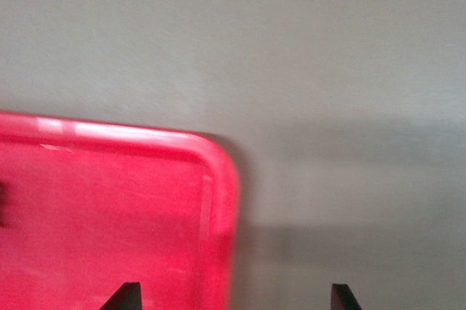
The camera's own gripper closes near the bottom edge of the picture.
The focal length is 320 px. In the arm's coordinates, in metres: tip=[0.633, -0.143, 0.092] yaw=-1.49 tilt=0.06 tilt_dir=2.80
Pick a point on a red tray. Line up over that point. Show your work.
Red tray: at (225, 228)
Where the gripper would land: (246, 241)
Error right in the picture ≈ -0.013 m
Error up in the picture ≈ 0.021 m
Picture right, in the arm's axes = (cos(yaw), sin(yaw)) = (cos(-1.49), sin(-1.49)) = (0.081, -0.997)
Picture up, in the arm's axes = (-sin(yaw), cos(yaw)) = (0.997, 0.081)
Move = error right × picture right + error up × picture up = -0.013 × (0.081, -0.997) + 0.021 × (0.997, 0.081) = (0.020, 0.015) m
New position = tip + move = (0.633, -0.143) + (0.020, 0.015) = (0.653, -0.128) m
Length of the move = √(0.020² + 0.015²) = 0.025 m
Lined up already (within 0.02 m)? 0.025 ≥ 0.02, so no
